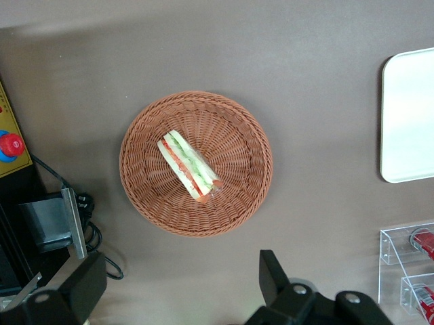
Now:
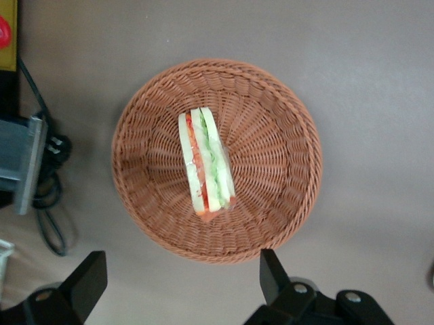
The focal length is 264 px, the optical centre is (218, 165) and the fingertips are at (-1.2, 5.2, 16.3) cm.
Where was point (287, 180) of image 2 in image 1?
[250, 152]
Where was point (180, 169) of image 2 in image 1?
[174, 178]
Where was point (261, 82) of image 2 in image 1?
[200, 99]
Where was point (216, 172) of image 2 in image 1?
[197, 169]
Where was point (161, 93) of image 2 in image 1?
[139, 134]
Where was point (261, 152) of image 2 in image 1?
[223, 142]
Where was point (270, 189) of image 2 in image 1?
[241, 164]
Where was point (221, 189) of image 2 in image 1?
[205, 179]
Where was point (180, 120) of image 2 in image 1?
[159, 146]
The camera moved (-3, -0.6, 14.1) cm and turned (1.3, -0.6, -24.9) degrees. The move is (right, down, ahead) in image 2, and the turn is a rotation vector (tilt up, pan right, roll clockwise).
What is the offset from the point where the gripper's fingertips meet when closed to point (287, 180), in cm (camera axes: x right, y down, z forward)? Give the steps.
Same point in image 1: (250, 152)
Lens distortion: small
Corrected for the turn = (250, 152) rotated by (-1.3, 0.6, 24.9) degrees = (254, 173)
Shift in x = 254 − 287 = -33 px
Pixels from centre = 254 − 218 = 36 px
Depth = (focal length × move right − pixels from centre × move ahead) ÷ shift = (264 × (-3) − 36 × 14.1) ÷ (-33) = (-792 − 507.6) ÷ (-33) = -1299.6 ÷ (-33) = 39.4 cm
Right of the camera = (x − centre x) × depth ÷ focal length = (287 − 218) × 39.4 ÷ 264 = 10.3 cm
Down from the camera = (y − centre y) × depth ÷ focal length = (180 − 165) × 39.4 ÷ 264 = 2.2 cm
From the fingertips = (right, down, depth) − fingertips = (10.3, 2.2, 39.4) − (-1.2, 5.2, 16.3) = (11.5, -3.0, 23.1) cm
Between the fingers? no
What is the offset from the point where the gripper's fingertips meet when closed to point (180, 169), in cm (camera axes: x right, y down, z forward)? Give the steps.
Same point in image 1: (174, 178)
Lens distortion: small
Corrected for the turn = (174, 178) rotated by (-1.3, 0.6, 24.9) degrees = (174, 165)
Shift in x = 174 − 180 = -6 px, too small to triangulate
Depth by eye ≈ 41.0 cm
Right of the camera ≈ -6.1 cm
Down from the camera ≈ 0.6 cm
From the fingertips = (right, down, depth) − fingertips = (-6.1, 0.6, 41.0) − (-1.2, 5.2, 16.3) = (-4.9, -4.6, 24.7) cm
Between the fingers? no
